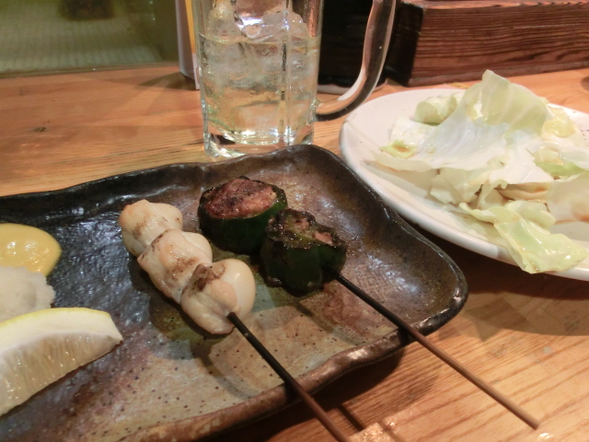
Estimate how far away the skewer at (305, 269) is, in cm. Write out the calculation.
Endpoints: (201, 193), (538, 424)
True size ~ 15.9 cm
Size in the image = sqrt((538 - 201)**2 + (424 - 193)**2) = 409 px
Focal length ~ 410 px
Depth = focal length * true size / size in the image = 410 * 15.9 / 409 = 15.9 cm
